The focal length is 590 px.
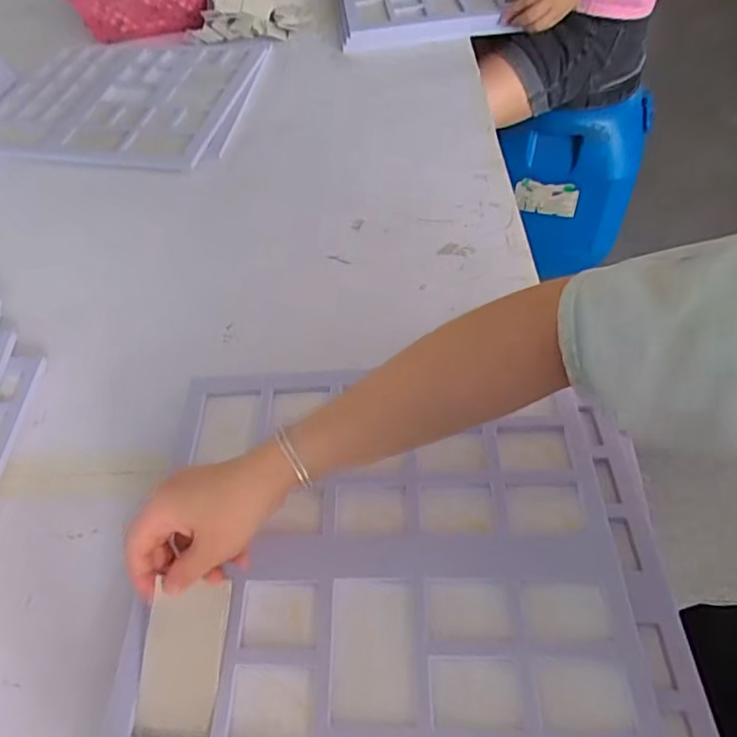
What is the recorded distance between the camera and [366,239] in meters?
0.72

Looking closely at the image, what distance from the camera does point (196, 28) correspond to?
1.07 m

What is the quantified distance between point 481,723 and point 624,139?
50.86 inches

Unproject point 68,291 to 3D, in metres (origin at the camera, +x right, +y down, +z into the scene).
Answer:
(-0.399, -0.103, 0.758)

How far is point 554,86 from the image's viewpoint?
45.78 inches

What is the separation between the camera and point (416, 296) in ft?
2.20

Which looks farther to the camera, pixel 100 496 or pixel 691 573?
pixel 691 573

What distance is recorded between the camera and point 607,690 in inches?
15.21

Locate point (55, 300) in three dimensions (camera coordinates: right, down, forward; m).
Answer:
(-0.419, -0.091, 0.761)

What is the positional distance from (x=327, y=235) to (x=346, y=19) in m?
0.55

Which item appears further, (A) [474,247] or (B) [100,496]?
(A) [474,247]

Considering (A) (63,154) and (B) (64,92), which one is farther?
(B) (64,92)

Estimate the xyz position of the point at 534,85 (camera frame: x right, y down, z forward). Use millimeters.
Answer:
(315, -543, 1130)

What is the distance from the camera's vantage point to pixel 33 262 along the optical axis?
795mm

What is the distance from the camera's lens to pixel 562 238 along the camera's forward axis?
1.49m

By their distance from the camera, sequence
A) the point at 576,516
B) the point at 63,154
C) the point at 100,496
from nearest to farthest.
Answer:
the point at 576,516
the point at 100,496
the point at 63,154

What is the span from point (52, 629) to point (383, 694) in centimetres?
27.9

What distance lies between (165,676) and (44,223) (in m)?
0.67

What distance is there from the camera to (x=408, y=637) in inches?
16.10

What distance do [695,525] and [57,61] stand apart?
150.0 centimetres

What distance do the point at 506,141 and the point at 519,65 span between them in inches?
7.65

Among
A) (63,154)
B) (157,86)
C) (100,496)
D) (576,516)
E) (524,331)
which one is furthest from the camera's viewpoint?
(157,86)

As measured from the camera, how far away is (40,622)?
47.2 cm
